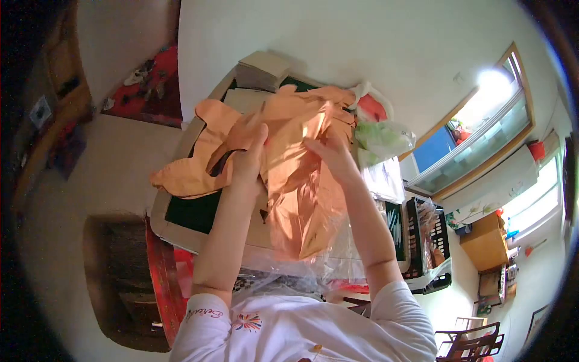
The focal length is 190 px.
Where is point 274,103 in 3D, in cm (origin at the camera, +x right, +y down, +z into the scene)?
(-3.9, -14.8, 33.7)

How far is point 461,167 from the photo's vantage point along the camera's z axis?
1.45 metres

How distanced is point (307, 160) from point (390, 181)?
21.67 inches

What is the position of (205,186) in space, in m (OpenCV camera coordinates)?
(-0.241, 0.018, 0.466)

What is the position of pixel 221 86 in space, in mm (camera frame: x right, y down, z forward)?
(-306, -390, 668)

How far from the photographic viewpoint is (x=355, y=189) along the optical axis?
33.1 cm

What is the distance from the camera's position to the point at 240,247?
11.76 inches

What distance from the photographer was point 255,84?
0.71m

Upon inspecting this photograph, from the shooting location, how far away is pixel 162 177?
42.2cm

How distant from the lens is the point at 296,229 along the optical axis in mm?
373

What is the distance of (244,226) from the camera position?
292 mm

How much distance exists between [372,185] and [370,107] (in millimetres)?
496

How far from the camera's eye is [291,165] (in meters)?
0.32

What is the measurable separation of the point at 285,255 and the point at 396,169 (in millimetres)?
730

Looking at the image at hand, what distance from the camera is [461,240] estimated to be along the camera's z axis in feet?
7.10
